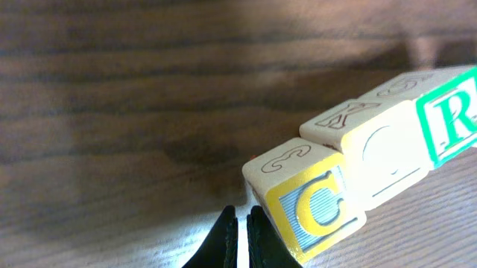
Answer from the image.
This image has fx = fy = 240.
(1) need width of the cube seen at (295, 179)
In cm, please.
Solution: My estimate is 2.8 cm.
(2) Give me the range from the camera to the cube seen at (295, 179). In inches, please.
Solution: Close to 3.0 in.
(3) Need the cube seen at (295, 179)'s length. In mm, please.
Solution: Somewhere around 39 mm.
